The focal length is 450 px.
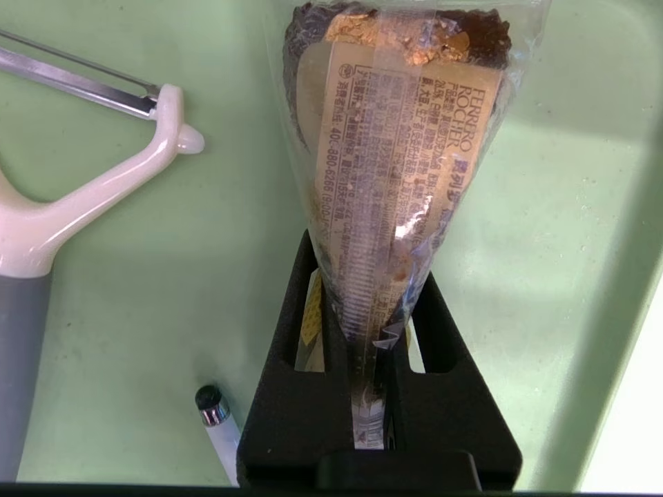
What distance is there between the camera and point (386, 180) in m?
0.079

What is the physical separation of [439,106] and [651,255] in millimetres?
102

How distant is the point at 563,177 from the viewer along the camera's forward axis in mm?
135

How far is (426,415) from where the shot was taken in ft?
0.251

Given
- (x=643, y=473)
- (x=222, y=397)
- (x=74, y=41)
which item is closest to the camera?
(x=74, y=41)

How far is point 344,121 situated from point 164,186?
68mm

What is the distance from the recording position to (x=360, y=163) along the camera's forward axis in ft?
0.259

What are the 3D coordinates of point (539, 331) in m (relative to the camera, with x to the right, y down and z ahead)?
(0.068, 0.027, 0.148)

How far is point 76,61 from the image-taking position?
0.371 feet

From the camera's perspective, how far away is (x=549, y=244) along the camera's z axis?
14.0 centimetres

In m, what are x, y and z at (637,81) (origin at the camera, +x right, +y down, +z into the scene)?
(0.085, -0.047, 0.128)

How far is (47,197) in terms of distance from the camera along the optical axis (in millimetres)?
121

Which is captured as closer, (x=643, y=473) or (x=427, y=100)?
(x=427, y=100)

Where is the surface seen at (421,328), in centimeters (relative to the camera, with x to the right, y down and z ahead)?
(2.0, 1.8, 9.9)

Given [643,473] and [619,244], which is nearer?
[619,244]

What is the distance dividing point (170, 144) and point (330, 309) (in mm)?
61

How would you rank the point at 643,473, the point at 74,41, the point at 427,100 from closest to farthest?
the point at 427,100 → the point at 74,41 → the point at 643,473

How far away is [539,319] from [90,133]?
0.146 meters

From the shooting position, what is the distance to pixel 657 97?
12.9 centimetres

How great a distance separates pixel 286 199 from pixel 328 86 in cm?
5.4

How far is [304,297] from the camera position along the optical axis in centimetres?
9.7

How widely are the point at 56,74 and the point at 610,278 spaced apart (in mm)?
171

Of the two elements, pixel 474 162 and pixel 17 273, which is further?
pixel 17 273
